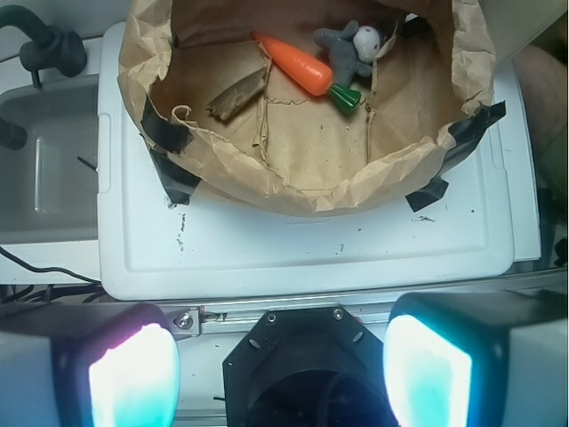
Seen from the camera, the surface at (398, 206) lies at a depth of 31.1 cm.
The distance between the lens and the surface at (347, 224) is 31.0 cm.
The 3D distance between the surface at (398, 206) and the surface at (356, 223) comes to 5.0 cm.
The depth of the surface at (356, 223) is 31.0 cm.
